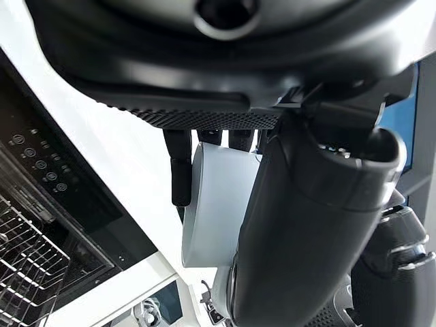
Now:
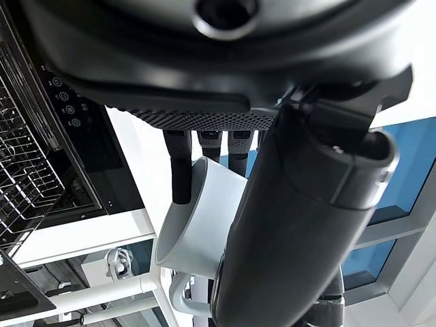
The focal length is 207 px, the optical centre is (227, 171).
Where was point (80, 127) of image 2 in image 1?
[68, 190]
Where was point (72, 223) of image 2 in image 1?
[87, 292]
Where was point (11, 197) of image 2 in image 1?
[16, 286]
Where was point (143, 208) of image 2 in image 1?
[157, 251]
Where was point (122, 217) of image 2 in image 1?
[138, 268]
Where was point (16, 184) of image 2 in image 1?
[17, 272]
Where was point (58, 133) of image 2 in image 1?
[46, 203]
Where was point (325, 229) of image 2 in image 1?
on the gripper
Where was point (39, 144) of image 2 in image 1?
[31, 222]
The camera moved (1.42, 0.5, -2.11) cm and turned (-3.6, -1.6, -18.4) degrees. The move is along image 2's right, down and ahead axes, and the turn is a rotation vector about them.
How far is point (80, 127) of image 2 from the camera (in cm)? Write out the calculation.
Match in image 1: (68, 190)
Lens distortion: small
Corrected for the turn = (68, 190) rotated by (3.6, 1.6, 18.4) degrees = (80, 128)
Disparity in y = 128 − 127 = 1 px, too small to triangulate
Depth by eye ≈ 43.5 cm
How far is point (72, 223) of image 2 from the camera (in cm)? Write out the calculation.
Match in image 1: (87, 292)
Lens distortion: small
Corrected for the turn = (87, 292) rotated by (3.6, 1.6, 18.4) degrees = (71, 227)
Disparity in y = 227 − 223 = 4 px, too small to triangulate
Depth by eye ≈ 54.0 cm
